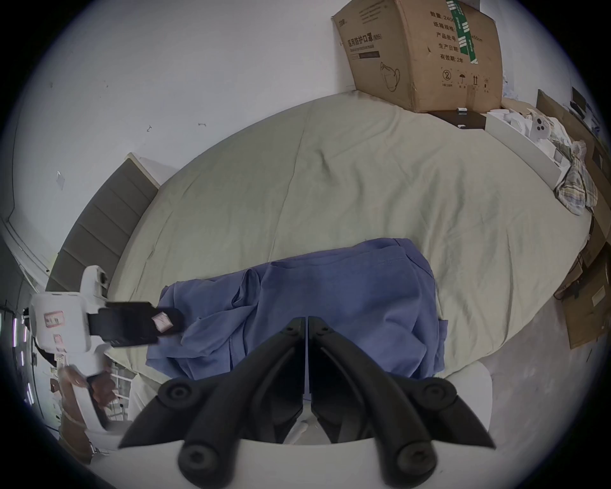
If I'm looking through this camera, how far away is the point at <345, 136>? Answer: Roughly 40.7cm from the viewpoint.
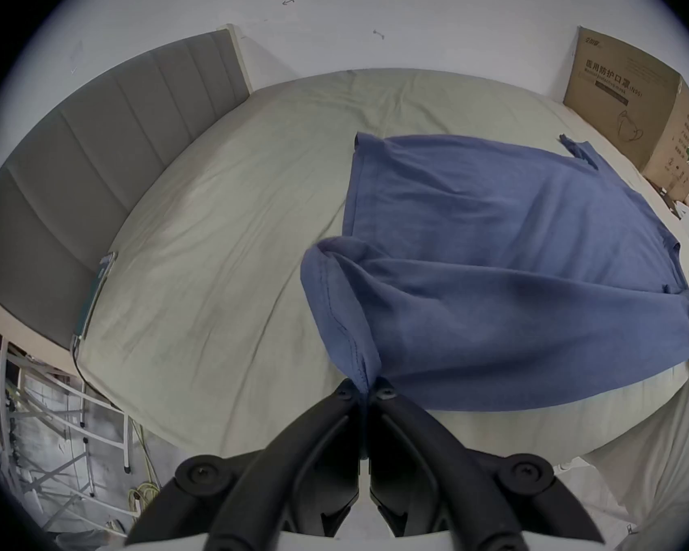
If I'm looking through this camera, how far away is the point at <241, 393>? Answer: Roughly 14.5cm from the viewpoint.
